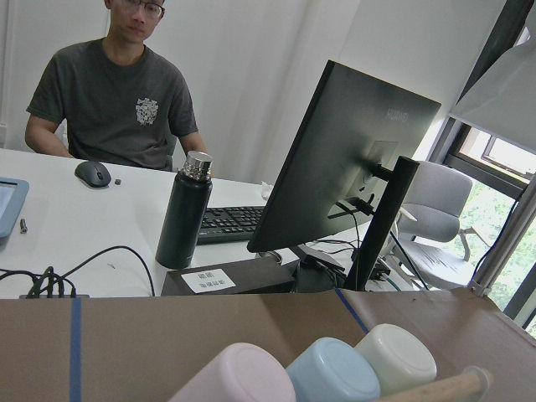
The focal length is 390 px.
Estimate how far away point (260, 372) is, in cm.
24.1
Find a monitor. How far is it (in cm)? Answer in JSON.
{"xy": [363, 121], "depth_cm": 64.0}
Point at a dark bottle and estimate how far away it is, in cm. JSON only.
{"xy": [193, 186], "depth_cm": 68.6}
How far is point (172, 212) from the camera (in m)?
0.709
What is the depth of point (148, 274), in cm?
66.7
